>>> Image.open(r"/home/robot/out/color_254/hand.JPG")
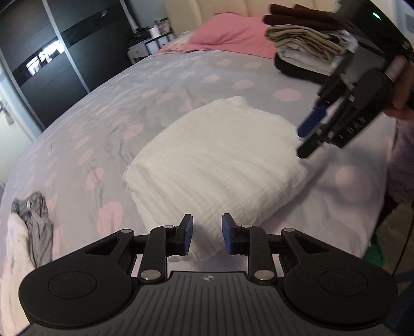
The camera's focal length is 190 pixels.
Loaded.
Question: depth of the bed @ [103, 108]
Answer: 76 centimeters

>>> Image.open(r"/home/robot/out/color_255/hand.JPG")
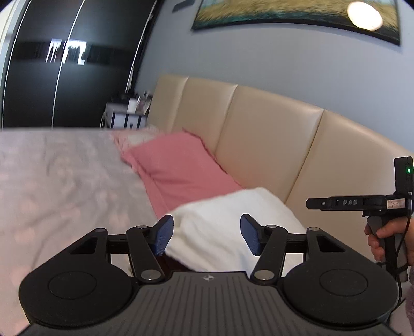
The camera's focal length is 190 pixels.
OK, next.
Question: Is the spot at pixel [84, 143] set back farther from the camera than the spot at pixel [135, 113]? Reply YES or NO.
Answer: NO

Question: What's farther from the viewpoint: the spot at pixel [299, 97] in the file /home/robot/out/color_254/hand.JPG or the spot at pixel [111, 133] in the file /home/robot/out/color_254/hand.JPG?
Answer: The spot at pixel [111, 133] in the file /home/robot/out/color_254/hand.JPG

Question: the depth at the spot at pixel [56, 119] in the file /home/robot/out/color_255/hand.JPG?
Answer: 162 centimeters

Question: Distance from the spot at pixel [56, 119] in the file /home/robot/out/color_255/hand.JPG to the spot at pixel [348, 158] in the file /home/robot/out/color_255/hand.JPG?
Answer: 252 centimeters

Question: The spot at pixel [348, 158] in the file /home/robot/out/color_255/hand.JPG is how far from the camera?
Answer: 54 centimeters

